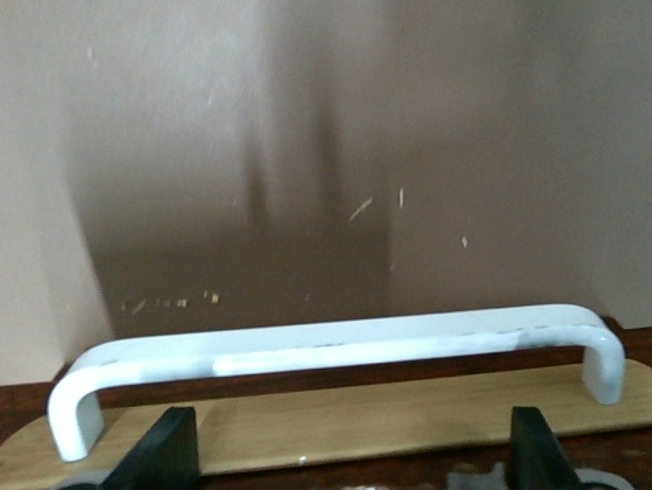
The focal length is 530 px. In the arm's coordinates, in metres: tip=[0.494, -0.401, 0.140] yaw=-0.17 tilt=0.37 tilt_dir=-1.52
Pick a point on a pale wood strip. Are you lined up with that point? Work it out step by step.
Pale wood strip: at (355, 422)
Where the gripper would land: (343, 219)
Gap right in the picture ≈ 0.000 m
Gap up in the picture ≈ -0.018 m
Picture right, in the arm's axes = (cos(yaw), sin(yaw)) = (cos(-0.17), sin(-0.17)) = (0.986, -0.169)
Picture up, in the arm's axes = (-sin(yaw), cos(yaw)) = (0.169, 0.986)
Move = gap right * picture right + gap up * picture up = 0.000 * (0.986, -0.169) + (-0.018) * (0.169, 0.986) = (-0.003, -0.018) m
New position = tip + move = (0.494, -0.401) + (-0.003, -0.018) = (0.491, -0.419) m
Length of the move = sqrt((-0.003)^2 + (-0.018)^2) = 0.018 m
Lined up (within 0.02 m)? 0.018 < 0.02, so yes
